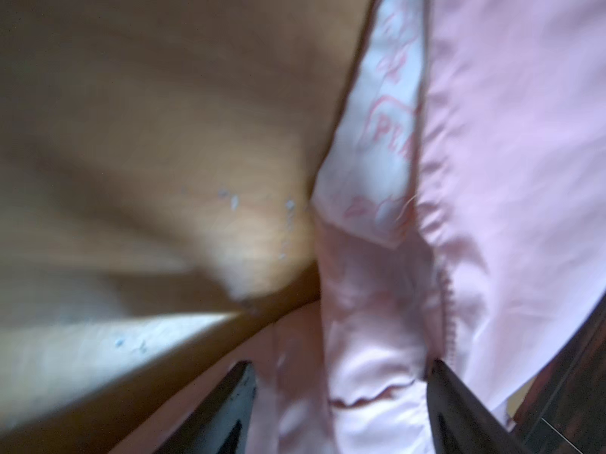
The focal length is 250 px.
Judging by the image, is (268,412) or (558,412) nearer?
(268,412)

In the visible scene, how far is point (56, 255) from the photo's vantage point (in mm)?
83

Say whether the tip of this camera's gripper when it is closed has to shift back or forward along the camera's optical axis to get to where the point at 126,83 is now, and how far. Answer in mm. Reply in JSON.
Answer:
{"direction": "back", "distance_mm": 17}

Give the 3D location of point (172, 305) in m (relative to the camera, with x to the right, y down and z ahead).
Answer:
(-0.047, 0.027, 0.101)

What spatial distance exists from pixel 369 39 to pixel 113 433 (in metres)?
0.17

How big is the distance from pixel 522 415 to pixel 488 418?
782 millimetres

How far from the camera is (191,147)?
0.282ft

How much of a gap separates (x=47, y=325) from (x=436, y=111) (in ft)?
0.52

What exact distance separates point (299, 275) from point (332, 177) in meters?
0.04

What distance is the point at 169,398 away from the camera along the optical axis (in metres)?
0.12

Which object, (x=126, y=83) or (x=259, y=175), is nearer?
(x=126, y=83)

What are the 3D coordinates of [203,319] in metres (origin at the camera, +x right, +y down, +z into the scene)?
(-0.039, 0.035, 0.108)

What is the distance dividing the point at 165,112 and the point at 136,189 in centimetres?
2.3

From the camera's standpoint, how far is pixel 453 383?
76 mm

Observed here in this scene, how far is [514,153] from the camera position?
109mm

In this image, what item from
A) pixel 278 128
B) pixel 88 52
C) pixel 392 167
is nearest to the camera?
pixel 88 52

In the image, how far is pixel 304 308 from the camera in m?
0.12

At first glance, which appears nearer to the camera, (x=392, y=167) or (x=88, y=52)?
(x=88, y=52)

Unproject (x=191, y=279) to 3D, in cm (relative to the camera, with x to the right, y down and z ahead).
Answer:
(-4.0, 1.8, 10.1)

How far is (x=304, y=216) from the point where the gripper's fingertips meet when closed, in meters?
0.06

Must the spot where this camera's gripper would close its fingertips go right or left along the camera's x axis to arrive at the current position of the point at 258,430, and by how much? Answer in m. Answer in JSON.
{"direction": "left", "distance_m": 0.028}

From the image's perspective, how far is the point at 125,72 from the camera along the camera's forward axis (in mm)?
74

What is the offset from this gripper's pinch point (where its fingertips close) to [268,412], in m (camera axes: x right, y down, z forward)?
(-0.025, 0.013, 0.006)

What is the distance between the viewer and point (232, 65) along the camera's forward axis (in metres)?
0.08

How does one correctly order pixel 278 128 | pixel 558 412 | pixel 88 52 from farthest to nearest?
pixel 558 412, pixel 278 128, pixel 88 52

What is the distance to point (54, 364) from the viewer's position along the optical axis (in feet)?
0.30
